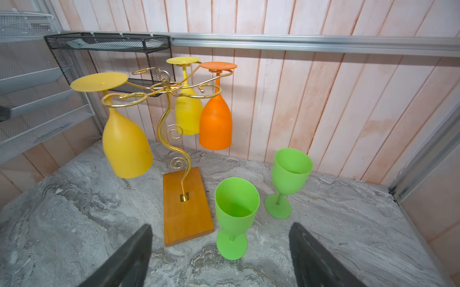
> How far must the arm move sideways so the gripper is aligned with the yellow disc at [98, 82], in cm? Answer in JSON. Count right as positive.
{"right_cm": -19.2}
> What vertical offset, in the gripper frame, lies between the yellow disc at [98, 82] and the gripper's approach axis, in cm? Answer in JSON. Use signs: + is down.
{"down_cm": -5.4}
> Along the approach direction, how far must the gripper still advance to reach the yellow disc at [98, 82], in cm? Answer in JSON.
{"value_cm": 19.8}
